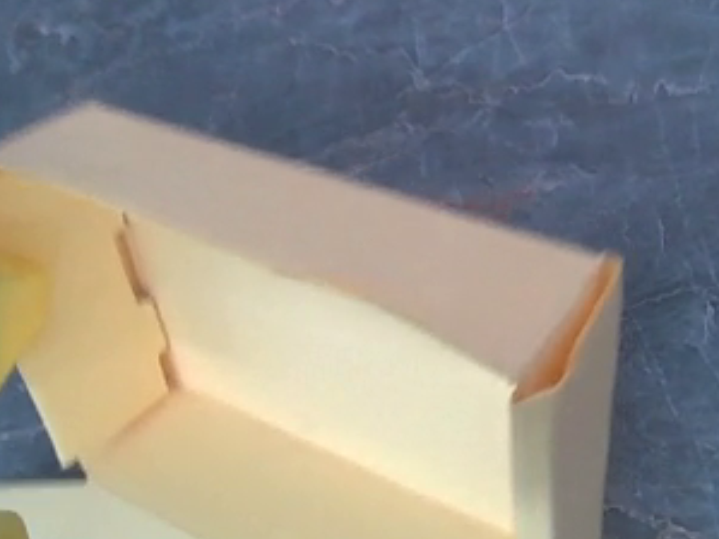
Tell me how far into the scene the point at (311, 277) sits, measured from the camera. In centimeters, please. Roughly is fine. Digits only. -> 18
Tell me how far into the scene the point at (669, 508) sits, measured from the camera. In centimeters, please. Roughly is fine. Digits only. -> 24
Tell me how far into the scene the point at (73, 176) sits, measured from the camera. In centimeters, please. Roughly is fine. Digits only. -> 22
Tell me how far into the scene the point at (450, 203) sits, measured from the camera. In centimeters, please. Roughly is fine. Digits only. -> 29
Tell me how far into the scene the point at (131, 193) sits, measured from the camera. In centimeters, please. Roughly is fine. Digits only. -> 21
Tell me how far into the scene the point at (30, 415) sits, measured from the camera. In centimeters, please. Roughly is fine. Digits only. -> 33
